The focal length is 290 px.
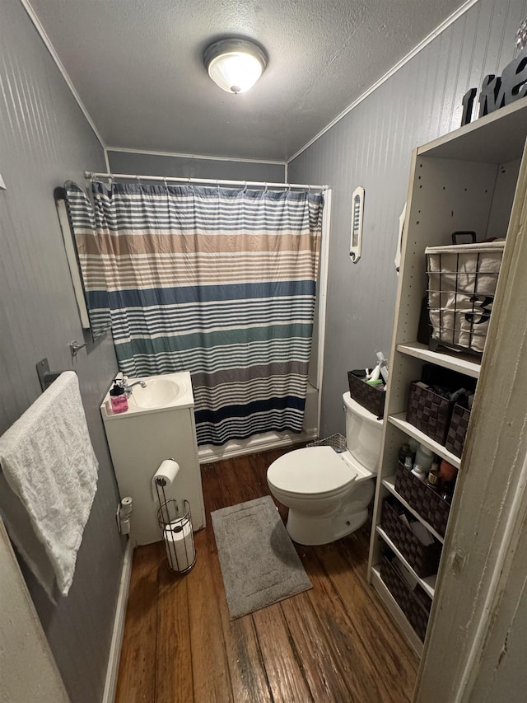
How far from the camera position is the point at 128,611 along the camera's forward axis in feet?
4.32

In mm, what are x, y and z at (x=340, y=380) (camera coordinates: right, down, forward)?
(552, 206, 2043)

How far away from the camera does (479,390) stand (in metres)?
0.45

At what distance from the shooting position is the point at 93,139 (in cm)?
173

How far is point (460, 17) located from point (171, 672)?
8.73 ft

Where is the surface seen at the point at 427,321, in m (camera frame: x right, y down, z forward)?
(0.59, -0.11, 1.02)

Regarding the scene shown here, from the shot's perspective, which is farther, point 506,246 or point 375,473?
point 375,473

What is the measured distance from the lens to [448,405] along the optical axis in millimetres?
929

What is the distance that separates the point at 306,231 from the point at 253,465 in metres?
1.81

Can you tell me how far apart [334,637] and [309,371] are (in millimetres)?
1637

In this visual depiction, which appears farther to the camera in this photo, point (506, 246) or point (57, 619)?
point (57, 619)

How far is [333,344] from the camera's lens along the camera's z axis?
2090 millimetres

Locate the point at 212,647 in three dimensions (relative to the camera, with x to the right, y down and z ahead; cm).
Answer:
(-21, 123, 119)

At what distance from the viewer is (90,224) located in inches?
54.5

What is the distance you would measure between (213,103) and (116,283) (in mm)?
1142

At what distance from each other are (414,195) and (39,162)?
4.14 feet

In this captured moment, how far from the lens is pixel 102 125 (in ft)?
5.66

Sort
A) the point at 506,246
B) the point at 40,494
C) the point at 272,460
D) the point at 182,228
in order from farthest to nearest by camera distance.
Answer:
1. the point at 272,460
2. the point at 182,228
3. the point at 40,494
4. the point at 506,246

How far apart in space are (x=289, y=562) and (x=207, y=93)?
8.07ft

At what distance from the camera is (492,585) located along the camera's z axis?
1.41 ft

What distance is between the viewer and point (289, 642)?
3.92 ft

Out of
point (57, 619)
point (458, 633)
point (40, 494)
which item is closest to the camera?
point (458, 633)

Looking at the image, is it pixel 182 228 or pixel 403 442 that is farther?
pixel 182 228
